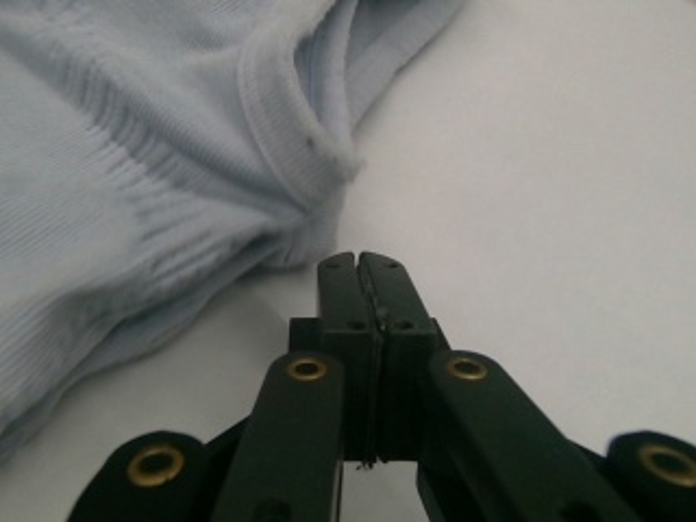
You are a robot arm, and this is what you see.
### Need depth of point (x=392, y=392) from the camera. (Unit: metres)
Approx. 0.075 metres.

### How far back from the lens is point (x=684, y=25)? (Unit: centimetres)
Approx. 27.5 centimetres.

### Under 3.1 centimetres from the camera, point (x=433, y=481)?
No.

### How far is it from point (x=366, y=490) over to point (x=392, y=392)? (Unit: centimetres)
Approx. 4.0 centimetres.

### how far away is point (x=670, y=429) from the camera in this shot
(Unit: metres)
Approx. 0.139 metres.

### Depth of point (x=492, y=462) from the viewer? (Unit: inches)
Approx. 2.1 inches.

